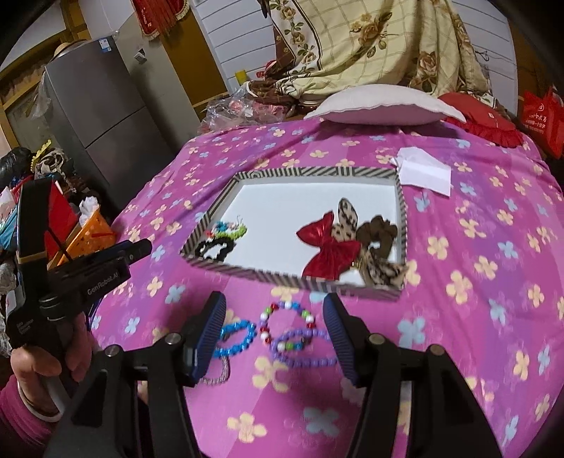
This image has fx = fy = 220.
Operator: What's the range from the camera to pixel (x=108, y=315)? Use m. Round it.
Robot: About 0.35 m.
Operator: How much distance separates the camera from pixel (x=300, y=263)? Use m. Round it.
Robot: The camera is 0.30 m from pixel (x=300, y=263).
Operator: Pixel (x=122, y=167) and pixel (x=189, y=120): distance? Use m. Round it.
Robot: It comes to 0.68 m.
